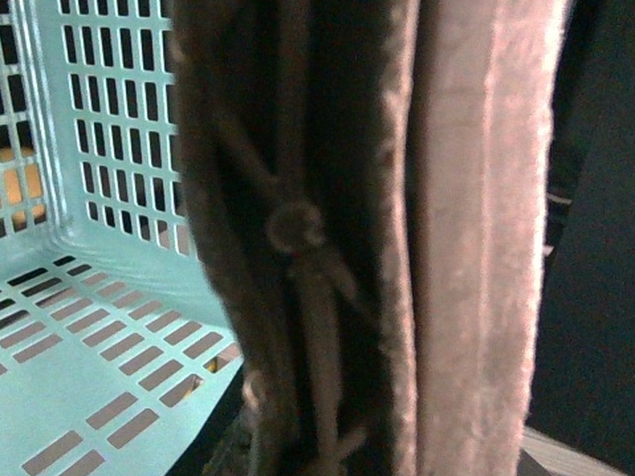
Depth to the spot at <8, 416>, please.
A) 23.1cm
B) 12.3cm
A

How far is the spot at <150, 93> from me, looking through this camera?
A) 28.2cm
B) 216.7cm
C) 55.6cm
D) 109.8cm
A

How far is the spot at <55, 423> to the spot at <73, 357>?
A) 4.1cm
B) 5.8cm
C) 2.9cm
A

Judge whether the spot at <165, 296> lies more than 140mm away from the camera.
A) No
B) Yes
B

